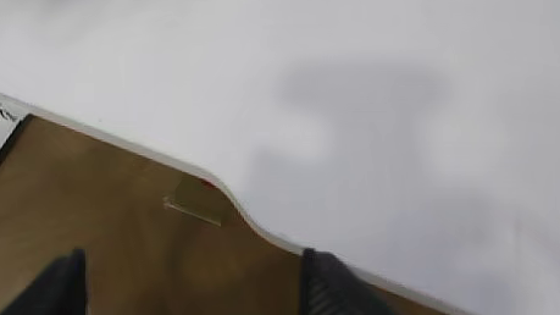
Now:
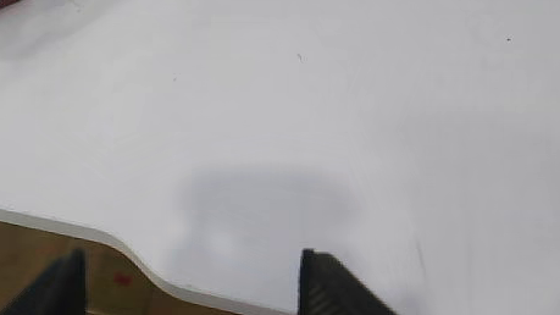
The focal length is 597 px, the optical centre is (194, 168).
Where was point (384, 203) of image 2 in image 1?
[487, 184]
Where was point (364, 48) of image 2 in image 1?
[498, 11]
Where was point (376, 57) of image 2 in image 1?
[510, 24]
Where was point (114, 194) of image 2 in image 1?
[221, 138]
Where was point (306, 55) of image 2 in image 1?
[434, 13]
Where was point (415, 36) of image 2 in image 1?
[558, 3]
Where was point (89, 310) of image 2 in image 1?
[174, 205]
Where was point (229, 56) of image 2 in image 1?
[352, 6]
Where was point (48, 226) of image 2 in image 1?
[158, 159]
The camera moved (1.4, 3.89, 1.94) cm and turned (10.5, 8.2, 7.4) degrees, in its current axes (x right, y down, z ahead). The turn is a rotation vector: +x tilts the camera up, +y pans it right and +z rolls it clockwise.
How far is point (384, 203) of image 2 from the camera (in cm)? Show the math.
Same point in image 1: (487, 184)
Lens distortion: small
With the camera's turn undone = (487, 184) rotated by (-10.5, -8.2, -7.4) degrees = (398, 260)
Disparity in y = 260 - 203 = 57 px
Pixels from centre = 260 - 168 = 92 px
Depth = (focal length * move down - pixels from centre * move ahead) / disparity = (597 * 3.89 - 92 * 1.94) / 57 = (2322.33 - 178.48) / 57 = 2143.85 / 57 = 37.6 cm
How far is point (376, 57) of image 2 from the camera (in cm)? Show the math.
Same point in image 1: (510, 24)
Lens distortion: small
With the camera's turn undone = (510, 24) rotated by (-10.5, -8.2, -7.4) degrees = (388, 110)
Disparity in y = 110 - 57 = 53 px
Pixels from centre = 110 - 168 = -58 px
Depth = (focal length * move down - pixels from centre * move ahead) / disparity = (597 * 3.89 - (-58) * 1.94) / 53 = (2322.33 - (-112.52)) / 53 = 2434.85 / 53 = 45.9 cm
